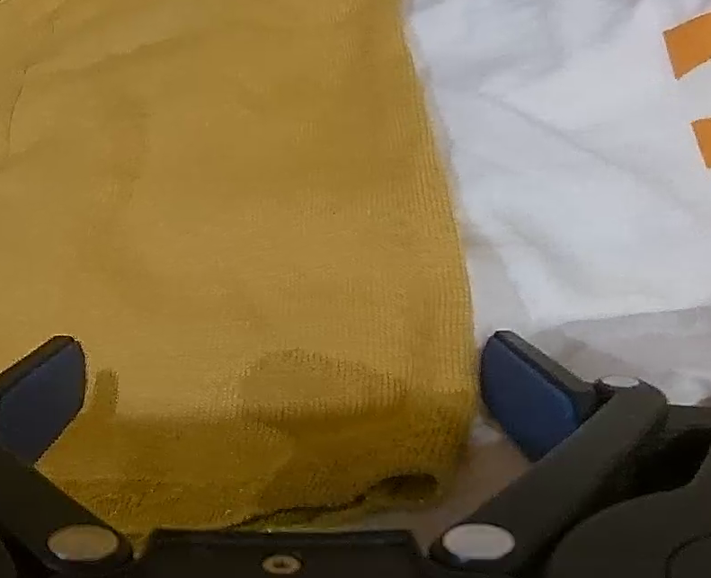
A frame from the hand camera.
Input: Distance of point x=489, y=188 from the lens?
A) 10.8 centimetres
B) 29.4 centimetres
C) 48.5 centimetres
D) 17.8 centimetres
Output: D
Input: Distance of point x=480, y=488 from the lens?
A) 3.1 centimetres
B) 13.8 centimetres
C) 6.5 centimetres
D) 1.5 centimetres
Output: B
Input: Distance of point x=125, y=425 from the lens?
A) 17.3 centimetres
B) 33.4 centimetres
C) 8.9 centimetres
D) 4.6 centimetres
Output: A
Input: Distance of point x=688, y=300 from the lens?
A) 14.7 centimetres
B) 7.3 centimetres
C) 60.5 centimetres
D) 29.9 centimetres
Output: A
